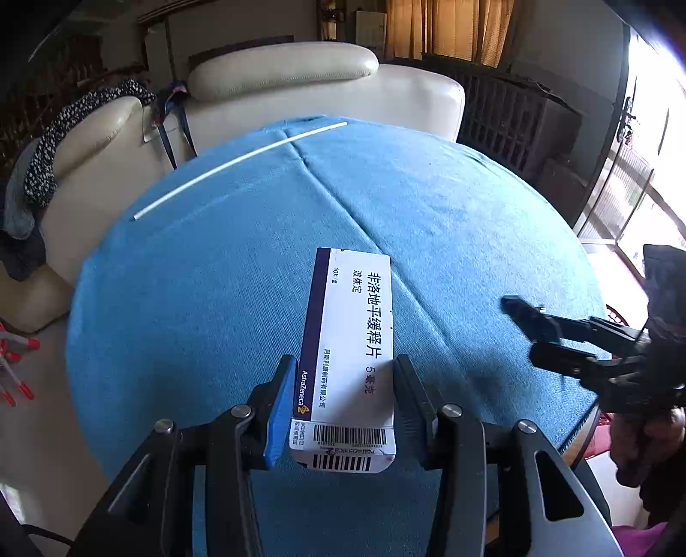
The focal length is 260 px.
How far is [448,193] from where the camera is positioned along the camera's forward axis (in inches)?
15.12

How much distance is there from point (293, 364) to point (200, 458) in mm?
61

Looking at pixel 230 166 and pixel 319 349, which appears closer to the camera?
pixel 319 349

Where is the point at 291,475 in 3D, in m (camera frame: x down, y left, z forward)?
(0.130, 0.036, 0.152)

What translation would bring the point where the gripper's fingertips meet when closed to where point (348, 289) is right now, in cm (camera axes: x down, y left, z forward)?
(-3.7, -0.4, 1.5)

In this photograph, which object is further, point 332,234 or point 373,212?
point 373,212

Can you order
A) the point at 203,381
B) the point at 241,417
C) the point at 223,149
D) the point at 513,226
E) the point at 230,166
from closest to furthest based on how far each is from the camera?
the point at 241,417
the point at 203,381
the point at 513,226
the point at 230,166
the point at 223,149

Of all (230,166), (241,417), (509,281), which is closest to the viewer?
(241,417)

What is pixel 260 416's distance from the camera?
0.253ft

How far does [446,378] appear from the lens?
200 mm

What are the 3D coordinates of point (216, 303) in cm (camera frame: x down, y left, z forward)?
(1.0, 12.8, 24.6)

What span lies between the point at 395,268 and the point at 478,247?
0.410ft

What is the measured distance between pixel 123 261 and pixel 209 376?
0.857ft

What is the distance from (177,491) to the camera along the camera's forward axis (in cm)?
4.6

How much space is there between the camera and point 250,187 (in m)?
0.390

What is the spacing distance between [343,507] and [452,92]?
1042 millimetres

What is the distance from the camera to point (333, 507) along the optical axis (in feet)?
0.453

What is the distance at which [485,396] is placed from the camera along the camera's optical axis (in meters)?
0.188

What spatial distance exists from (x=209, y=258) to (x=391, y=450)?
28.4 centimetres

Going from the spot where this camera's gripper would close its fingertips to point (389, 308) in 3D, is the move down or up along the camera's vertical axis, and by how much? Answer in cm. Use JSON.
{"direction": "up", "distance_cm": 2.7}

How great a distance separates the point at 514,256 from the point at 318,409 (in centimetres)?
32.4

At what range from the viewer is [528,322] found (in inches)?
5.68

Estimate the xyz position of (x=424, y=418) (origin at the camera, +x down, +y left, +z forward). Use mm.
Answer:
(41, -27, 76)

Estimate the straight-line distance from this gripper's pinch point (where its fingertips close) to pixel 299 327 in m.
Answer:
0.108

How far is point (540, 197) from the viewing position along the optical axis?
1.368 feet

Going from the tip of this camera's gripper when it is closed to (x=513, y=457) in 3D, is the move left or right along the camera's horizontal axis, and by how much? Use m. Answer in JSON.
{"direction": "right", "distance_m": 0.052}

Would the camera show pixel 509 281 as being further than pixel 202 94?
No
